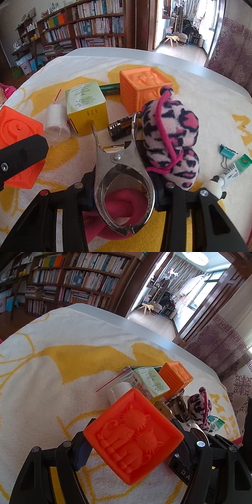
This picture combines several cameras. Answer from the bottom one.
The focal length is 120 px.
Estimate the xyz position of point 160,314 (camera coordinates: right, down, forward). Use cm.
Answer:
(121.6, -237.4, 378.5)

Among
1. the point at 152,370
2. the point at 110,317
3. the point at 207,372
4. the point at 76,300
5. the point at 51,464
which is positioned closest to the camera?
the point at 51,464

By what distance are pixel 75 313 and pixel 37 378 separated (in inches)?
10.63

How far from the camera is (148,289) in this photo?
8.908ft

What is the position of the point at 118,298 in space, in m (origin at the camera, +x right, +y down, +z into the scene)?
(-0.097, -0.902, 1.130)

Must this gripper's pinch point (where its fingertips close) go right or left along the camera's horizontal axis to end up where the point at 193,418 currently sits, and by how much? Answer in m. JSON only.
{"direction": "right", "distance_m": 0.101}

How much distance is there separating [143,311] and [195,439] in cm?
361.3

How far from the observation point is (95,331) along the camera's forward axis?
0.286m

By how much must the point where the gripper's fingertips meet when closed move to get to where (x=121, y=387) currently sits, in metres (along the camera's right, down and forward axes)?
(-0.015, -0.034, 0.026)

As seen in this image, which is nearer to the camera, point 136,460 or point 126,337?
point 136,460

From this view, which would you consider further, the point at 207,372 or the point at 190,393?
the point at 207,372

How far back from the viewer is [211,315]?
82.6 cm

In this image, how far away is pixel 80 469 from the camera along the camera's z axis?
0.312 feet

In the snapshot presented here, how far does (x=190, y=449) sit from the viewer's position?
6.2 centimetres

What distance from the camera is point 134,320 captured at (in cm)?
240.7

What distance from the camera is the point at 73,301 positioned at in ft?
3.730

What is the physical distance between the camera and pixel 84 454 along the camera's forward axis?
0.244 feet

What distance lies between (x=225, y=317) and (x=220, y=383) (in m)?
0.360

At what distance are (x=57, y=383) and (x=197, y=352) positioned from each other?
2.207ft

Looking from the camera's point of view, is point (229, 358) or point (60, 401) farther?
point (229, 358)

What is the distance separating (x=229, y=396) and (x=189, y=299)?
9.106 ft

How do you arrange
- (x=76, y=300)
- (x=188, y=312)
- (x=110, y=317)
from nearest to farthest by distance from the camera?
(x=110, y=317), (x=76, y=300), (x=188, y=312)

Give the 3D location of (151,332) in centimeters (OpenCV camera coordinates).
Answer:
(9.8, -18.6, 45.1)

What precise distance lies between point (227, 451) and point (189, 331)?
1379 millimetres

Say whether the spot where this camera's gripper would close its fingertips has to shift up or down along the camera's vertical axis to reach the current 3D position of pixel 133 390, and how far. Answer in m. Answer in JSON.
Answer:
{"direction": "up", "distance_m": 0.036}

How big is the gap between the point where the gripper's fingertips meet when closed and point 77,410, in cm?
7.5

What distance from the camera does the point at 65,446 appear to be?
69 millimetres
